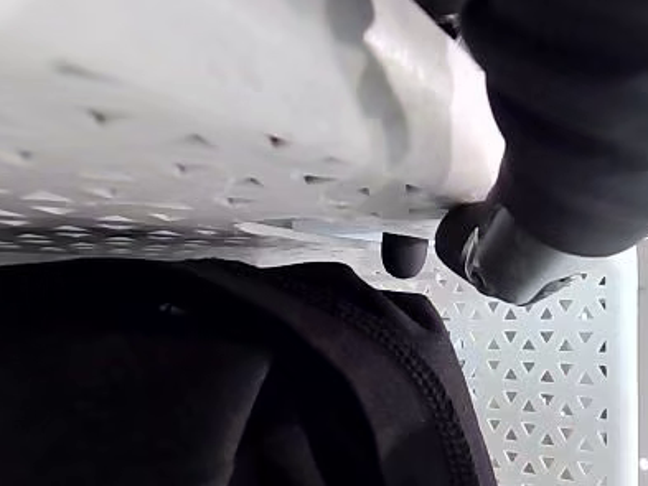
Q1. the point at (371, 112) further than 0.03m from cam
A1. yes

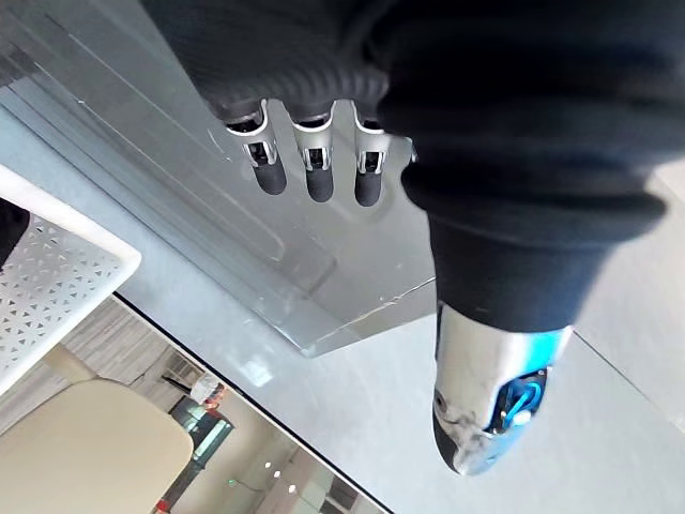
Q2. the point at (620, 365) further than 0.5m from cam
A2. yes

